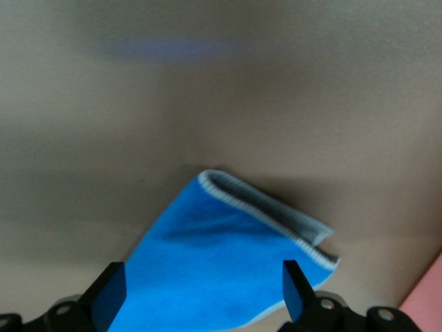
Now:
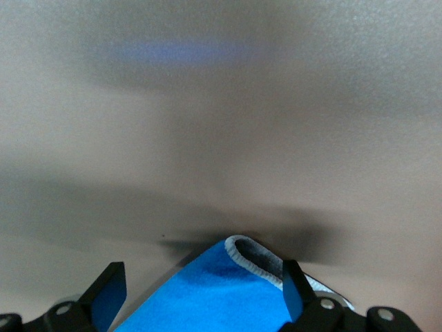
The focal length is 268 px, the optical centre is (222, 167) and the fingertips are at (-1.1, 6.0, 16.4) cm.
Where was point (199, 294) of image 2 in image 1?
[183, 234]
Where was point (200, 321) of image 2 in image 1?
[190, 261]
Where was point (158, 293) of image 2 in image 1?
[145, 238]
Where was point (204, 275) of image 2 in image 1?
[185, 212]
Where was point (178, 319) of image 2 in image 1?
[169, 262]
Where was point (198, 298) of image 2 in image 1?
[183, 237]
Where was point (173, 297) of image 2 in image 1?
[159, 239]
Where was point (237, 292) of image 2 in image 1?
[220, 227]
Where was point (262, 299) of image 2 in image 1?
[247, 232]
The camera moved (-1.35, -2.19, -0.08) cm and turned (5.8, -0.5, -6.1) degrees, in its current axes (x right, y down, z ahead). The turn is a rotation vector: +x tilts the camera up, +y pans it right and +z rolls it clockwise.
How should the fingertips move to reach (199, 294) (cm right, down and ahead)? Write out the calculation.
Same point in image 1: (183, 234)
Lens distortion: small
Corrected for the turn = (183, 234) rotated by (-5.8, 0.5, 6.1) degrees = (176, 259)
Disparity in y = 259 - 294 = -35 px
Pixels from centre = 259 - 167 = 92 px
Depth = (focal length * move down - pixels from centre * move ahead) / disparity = (268 * (-2.19) - 92 * (-0.08)) / (-35) = (-586.92 - (-7.36)) / (-35) = -579.56 / (-35) = 16.6 cm
Right of the camera ≈ -1.5 cm
Down from the camera ≈ 8.0 cm
From the fingertips = (right, down, depth) - fingertips = (-1.5, 8.0, 16.6) - (-1.1, 6.0, 16.4) = (-0.4, 2.0, 0.2) cm
Between the fingers? no
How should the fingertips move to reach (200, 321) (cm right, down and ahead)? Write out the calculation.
Same point in image 1: (190, 261)
Lens distortion: small
Corrected for the turn = (190, 261) rotated by (-5.8, 0.5, 6.1) degrees = (179, 288)
Disparity in y = 288 - 321 = -33 px
Pixels from centre = 288 - 167 = 121 px
Depth = (focal length * move down - pixels from centre * move ahead) / disparity = (268 * (-2.19) - 121 * (-0.08)) / (-33) = (-586.92 - (-9.68)) / (-33) = -577.24 / (-33) = 17.5 cm
Right of the camera ≈ -1.5 cm
Down from the camera ≈ 10.2 cm
From the fingertips = (right, down, depth) - fingertips = (-1.5, 10.2, 17.5) - (-1.1, 6.0, 16.4) = (-0.4, 4.2, 1.1) cm
Between the fingers? no
